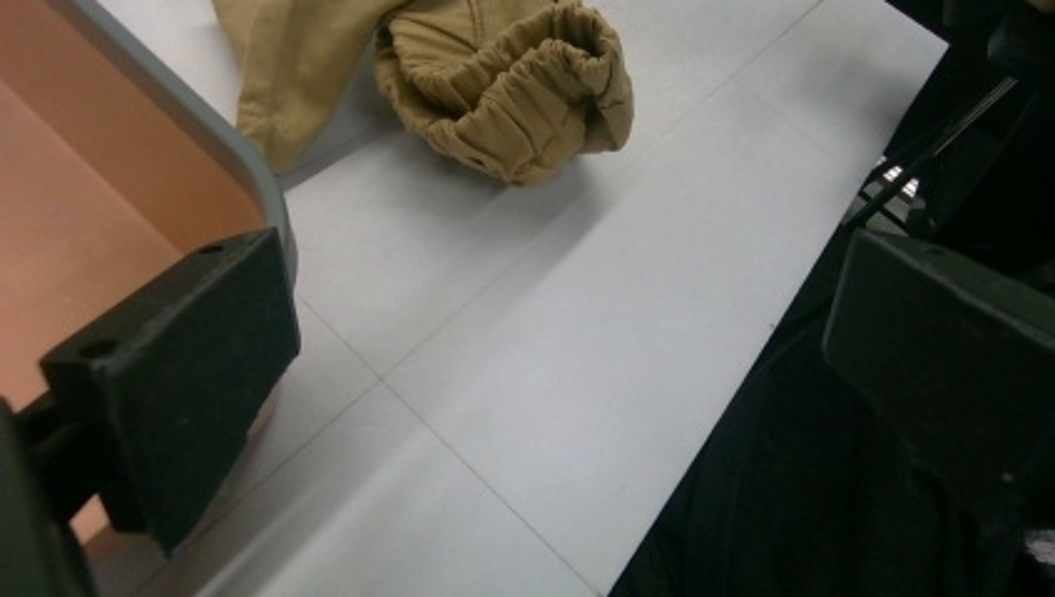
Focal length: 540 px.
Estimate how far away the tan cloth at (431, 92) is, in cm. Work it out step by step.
Actual size ≈ 14.4 cm
Endpoints: (242, 92), (630, 92)
Apparent size = 630 - 242 = 388 px
Distance from the camera = focal length × actual size / apparent size = 540 × 14.4 / 388 = 20.0 cm
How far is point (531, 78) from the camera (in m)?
0.191
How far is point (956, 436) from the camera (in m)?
0.069
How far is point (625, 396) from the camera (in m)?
0.219
